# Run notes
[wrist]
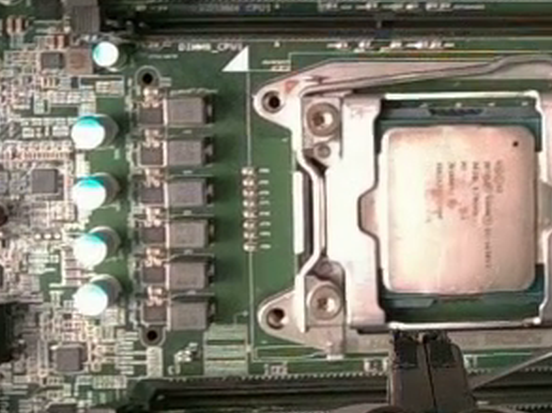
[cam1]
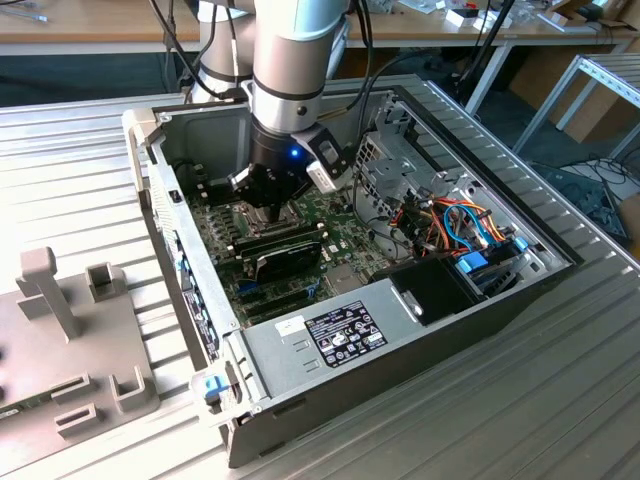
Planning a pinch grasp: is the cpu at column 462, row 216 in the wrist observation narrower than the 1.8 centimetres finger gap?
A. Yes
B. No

B

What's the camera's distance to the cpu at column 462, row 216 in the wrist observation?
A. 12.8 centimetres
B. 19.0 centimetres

B

